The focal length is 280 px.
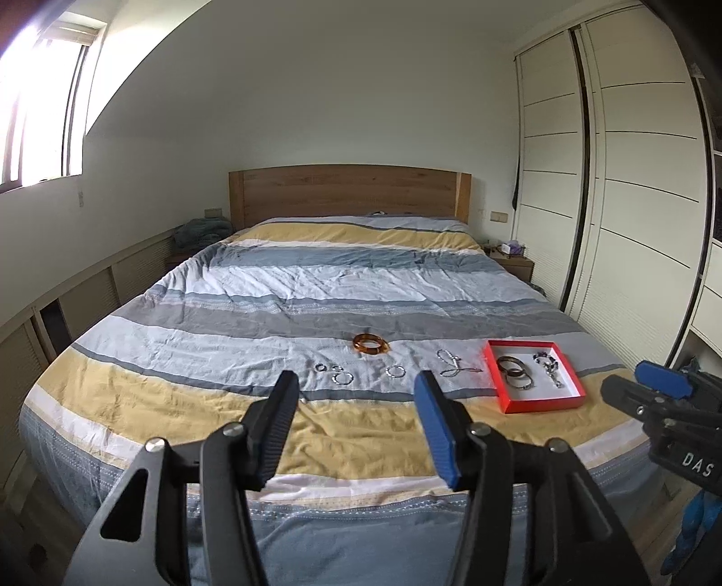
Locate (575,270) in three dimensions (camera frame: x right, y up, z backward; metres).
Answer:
(1.423, 0.215, -1.396)

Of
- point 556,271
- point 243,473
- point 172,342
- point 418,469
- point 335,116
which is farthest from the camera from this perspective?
point 335,116

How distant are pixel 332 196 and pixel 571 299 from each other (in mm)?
1838

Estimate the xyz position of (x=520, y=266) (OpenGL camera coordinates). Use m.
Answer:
(1.238, 0.285, -1.844)

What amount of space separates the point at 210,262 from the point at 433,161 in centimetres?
172.8

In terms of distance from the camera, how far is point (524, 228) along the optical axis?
77.09 inches

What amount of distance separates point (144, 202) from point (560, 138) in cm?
291.2

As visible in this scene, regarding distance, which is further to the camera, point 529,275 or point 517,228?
point 517,228

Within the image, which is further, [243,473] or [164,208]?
[164,208]

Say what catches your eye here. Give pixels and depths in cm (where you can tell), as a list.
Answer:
- red box [535, 397]
- bed [316, 280]: 105.7 cm

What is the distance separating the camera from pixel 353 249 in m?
1.466

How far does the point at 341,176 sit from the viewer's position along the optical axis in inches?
74.17

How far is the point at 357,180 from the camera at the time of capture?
189.9cm

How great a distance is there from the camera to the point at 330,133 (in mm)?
1791

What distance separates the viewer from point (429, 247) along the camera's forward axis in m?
1.614

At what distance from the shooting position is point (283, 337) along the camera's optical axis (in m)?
0.678

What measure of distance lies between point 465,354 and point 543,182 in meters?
1.827

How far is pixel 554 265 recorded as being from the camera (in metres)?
1.587
